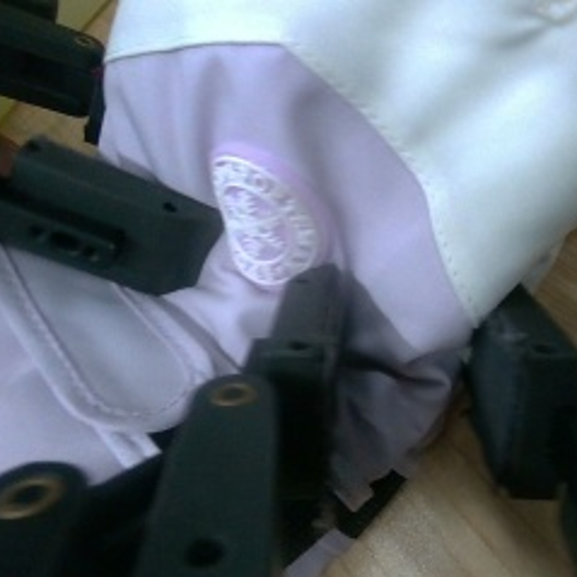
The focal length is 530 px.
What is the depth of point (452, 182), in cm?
8.1
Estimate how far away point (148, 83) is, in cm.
9.2
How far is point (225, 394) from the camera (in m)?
0.066
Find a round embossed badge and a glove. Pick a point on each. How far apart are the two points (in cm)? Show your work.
Round embossed badge: pixel (274, 240), depth ≈ 9.3 cm
Glove: pixel (401, 136), depth ≈ 8.1 cm
Difference across the image ≈ 2.6 cm
Depth difference = 9.3 - 8.1 = 1.2 cm
Total distance = √(difference across the image² + depth difference²) = √(2.6² + 1.2²) = 2.9 cm
